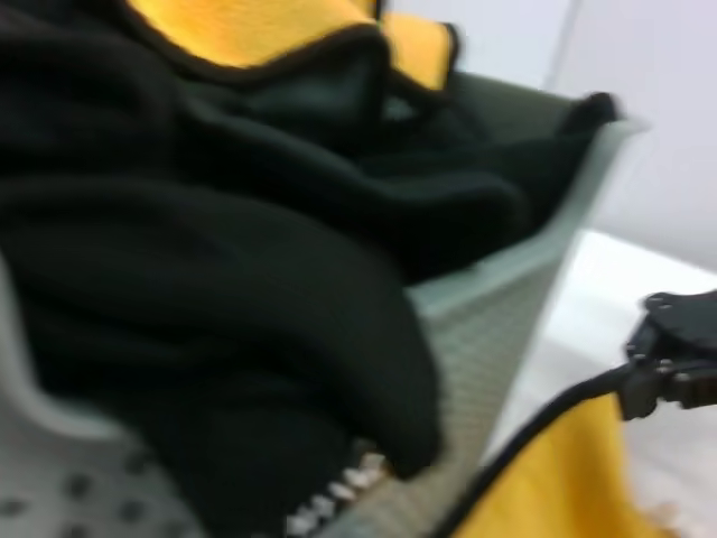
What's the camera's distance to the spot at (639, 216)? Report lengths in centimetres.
~86.6 cm
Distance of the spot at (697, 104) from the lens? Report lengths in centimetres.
~80.4 cm
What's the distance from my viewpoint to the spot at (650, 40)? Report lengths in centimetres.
~80.8 cm
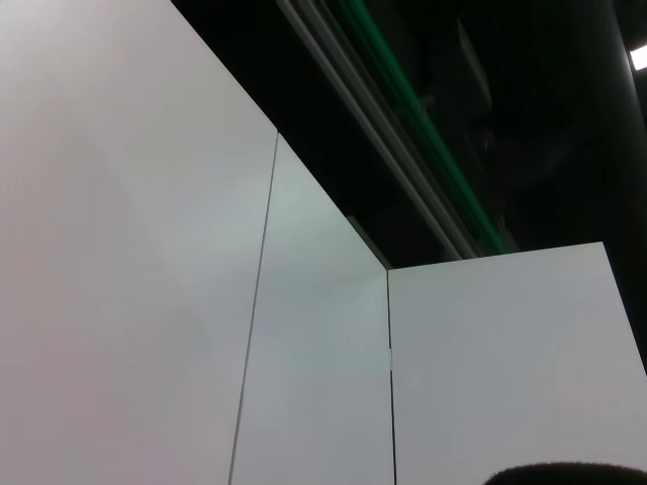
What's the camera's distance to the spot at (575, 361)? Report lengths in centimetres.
~103.3 cm
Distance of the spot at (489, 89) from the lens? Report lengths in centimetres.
~336.0 cm
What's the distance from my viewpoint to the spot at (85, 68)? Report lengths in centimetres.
~62.7 cm
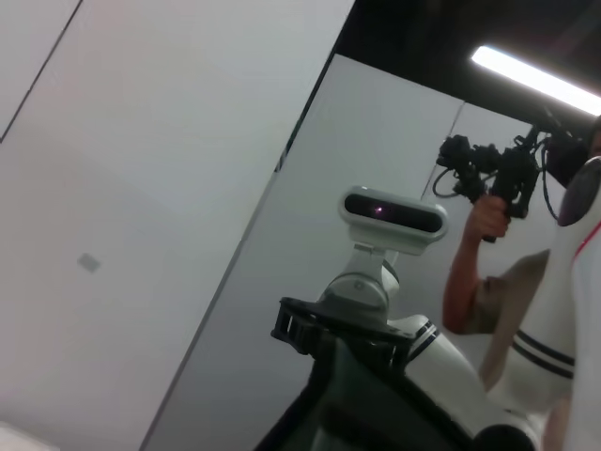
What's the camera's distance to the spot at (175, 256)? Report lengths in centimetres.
~87.5 cm
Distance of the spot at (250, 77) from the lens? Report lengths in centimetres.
~92.8 cm
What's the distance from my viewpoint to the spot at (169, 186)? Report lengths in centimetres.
~89.2 cm
